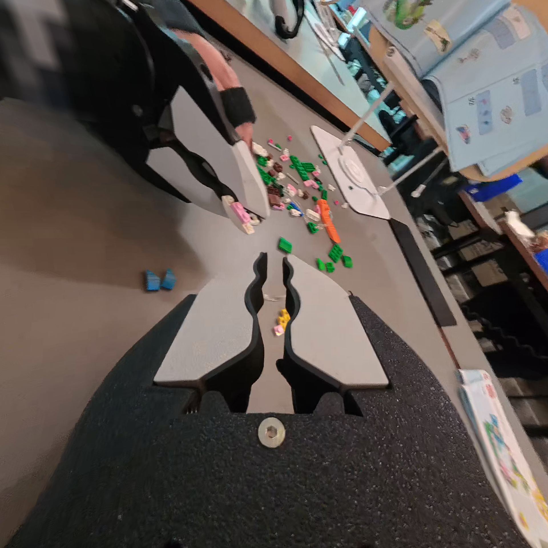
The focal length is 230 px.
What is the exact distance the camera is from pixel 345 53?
111.93 inches

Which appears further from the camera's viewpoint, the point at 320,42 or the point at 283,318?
the point at 320,42

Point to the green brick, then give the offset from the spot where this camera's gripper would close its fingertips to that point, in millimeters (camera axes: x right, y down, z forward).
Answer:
(284, 245), offset (12, -22, 118)

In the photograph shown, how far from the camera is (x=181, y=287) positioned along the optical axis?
176 mm

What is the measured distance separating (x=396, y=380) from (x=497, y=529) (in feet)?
0.09

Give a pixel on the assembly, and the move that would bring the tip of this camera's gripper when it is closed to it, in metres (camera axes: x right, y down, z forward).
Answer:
[238,212], offset (-0.025, -0.034, 0.019)

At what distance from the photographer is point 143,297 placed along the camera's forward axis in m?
0.16

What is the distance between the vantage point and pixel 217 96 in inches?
5.26

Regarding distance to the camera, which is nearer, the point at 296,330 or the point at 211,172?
the point at 296,330

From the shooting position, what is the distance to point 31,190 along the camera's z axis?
0.15 m

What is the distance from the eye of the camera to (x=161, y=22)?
120 mm

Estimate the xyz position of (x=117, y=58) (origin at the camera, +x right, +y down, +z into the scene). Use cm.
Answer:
(-8.6, -11.9, 12.7)

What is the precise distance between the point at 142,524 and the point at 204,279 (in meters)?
0.16

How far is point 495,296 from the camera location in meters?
1.45

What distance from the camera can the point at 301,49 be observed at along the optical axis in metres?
0.54

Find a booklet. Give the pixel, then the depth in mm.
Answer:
(504,444), 355 mm

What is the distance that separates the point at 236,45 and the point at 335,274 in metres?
0.47

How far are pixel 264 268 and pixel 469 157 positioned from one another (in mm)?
423

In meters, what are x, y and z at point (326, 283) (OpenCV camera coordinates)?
(0.023, 0.004, 0.101)

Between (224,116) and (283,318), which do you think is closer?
(224,116)
